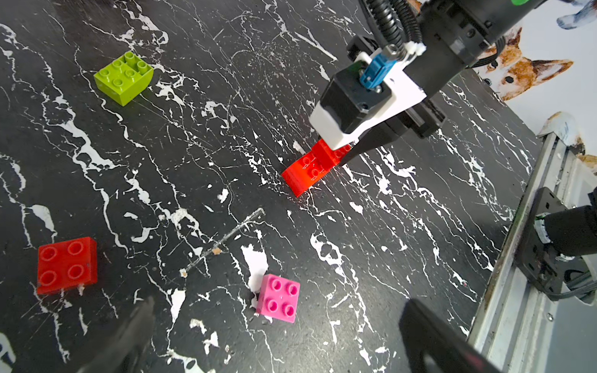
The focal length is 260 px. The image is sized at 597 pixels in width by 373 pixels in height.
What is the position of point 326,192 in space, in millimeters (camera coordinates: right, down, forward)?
(32, 5, 318)

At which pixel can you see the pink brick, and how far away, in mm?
[277, 297], 235 mm

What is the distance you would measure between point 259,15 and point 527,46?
22.82 inches

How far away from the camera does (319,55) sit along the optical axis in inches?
16.03

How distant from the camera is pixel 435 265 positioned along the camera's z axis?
348mm

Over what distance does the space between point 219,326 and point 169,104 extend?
0.220m

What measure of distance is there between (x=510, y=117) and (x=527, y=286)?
34.6 centimetres

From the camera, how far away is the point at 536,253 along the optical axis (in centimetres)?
42.1

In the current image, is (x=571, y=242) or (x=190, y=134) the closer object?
(x=190, y=134)

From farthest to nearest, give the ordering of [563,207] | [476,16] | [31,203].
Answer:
1. [563,207]
2. [31,203]
3. [476,16]

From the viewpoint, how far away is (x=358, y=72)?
0.510 ft

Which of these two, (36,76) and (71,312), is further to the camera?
(36,76)

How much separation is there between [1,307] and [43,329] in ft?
0.106

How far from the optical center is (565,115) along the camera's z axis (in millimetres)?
596

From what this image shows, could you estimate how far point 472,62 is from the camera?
7.40 inches

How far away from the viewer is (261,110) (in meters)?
0.323

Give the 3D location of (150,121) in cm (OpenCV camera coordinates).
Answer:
(-15.9, -6.5, 26.0)

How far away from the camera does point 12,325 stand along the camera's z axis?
17.2cm
